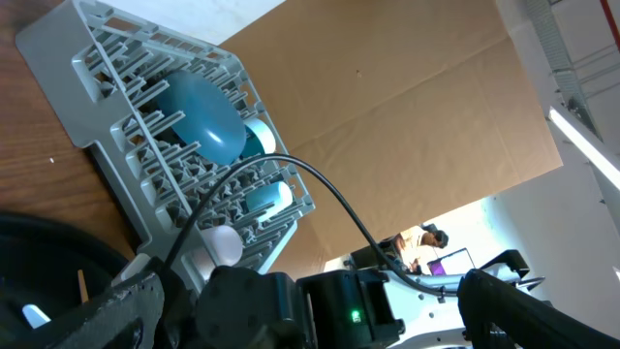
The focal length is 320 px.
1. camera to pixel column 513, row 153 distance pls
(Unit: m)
0.913 meters
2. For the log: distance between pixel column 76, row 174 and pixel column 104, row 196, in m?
0.042 meters
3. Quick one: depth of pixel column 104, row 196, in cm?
41.2 centimeters
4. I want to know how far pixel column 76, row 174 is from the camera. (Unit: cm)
39.0 centimeters
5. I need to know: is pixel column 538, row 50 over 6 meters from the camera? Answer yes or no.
No
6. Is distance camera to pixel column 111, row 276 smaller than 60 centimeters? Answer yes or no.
Yes
